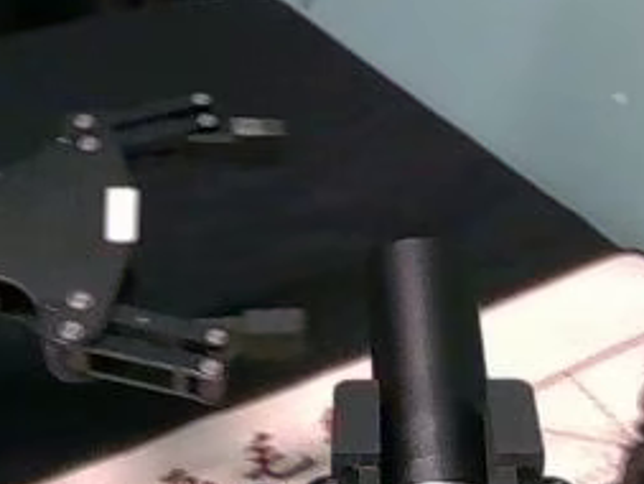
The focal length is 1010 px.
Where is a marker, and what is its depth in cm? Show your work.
Location: (423, 363)
Edges: (383, 428), (484, 424)
Apparent size = √((484 - 383)² + (428 - 424)²) = 101 px
True size ≈ 1.6 cm
Depth = focal length · true size / apparent size = 1010 · 1.6 / 101 = 16.0 cm
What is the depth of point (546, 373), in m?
0.443
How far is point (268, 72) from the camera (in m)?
0.708
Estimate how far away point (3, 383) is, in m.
0.435
